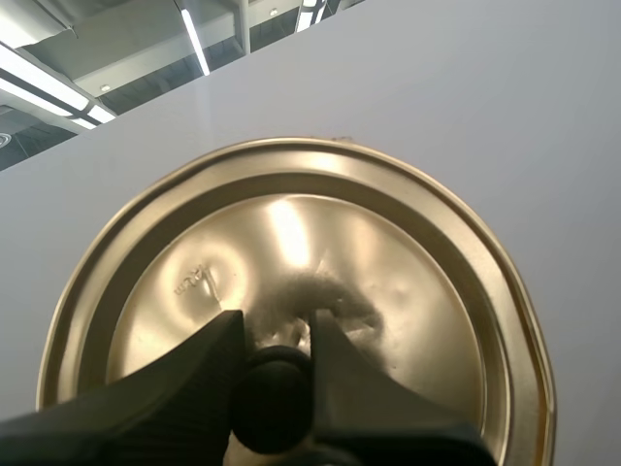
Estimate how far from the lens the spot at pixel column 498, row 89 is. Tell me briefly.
11.1 inches from the camera.
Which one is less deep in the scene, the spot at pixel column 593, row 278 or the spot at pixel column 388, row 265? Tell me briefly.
The spot at pixel column 388, row 265.
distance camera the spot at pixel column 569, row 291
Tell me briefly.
Close to 9.8 inches.
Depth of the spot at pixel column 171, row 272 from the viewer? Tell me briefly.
Estimated at 5.5 inches.
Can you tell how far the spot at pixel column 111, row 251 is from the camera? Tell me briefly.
Roughly 5.3 inches from the viewpoint.
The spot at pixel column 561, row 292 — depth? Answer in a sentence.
It's about 9.8 inches away.
